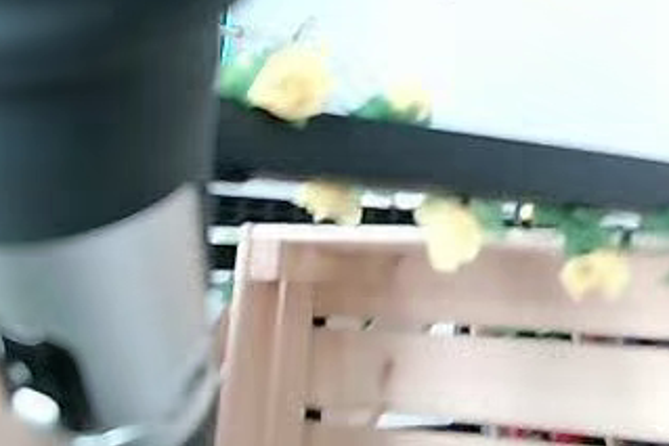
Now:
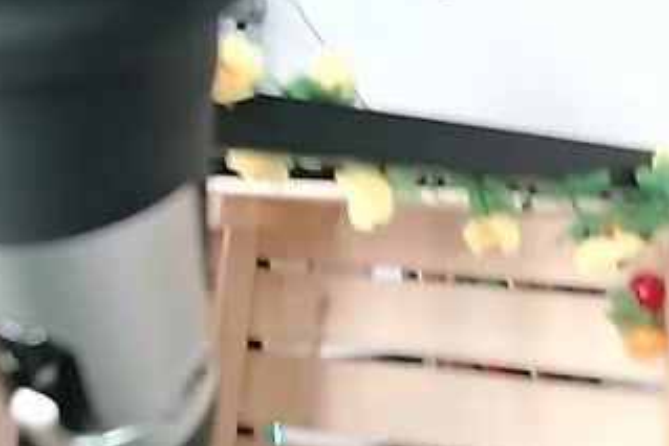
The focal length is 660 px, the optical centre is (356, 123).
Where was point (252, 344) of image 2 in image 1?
[310, 414]
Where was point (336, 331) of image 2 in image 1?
[401, 398]
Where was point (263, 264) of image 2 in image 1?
[319, 322]
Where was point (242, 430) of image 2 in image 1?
out of view
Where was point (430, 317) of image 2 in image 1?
[510, 379]
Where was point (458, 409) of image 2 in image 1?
out of view
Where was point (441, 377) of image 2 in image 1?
out of view
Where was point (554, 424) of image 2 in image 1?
out of view
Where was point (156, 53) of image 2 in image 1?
on the gripper
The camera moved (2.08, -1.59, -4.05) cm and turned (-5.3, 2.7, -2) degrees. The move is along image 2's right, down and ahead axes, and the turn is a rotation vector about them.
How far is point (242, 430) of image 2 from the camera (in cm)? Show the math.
Match in image 1: out of view, so can't triangulate
Estimated depth: about 60.3 cm
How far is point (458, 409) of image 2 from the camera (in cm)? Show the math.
Match in image 1: out of view, so can't triangulate
Estimated depth: about 58.2 cm
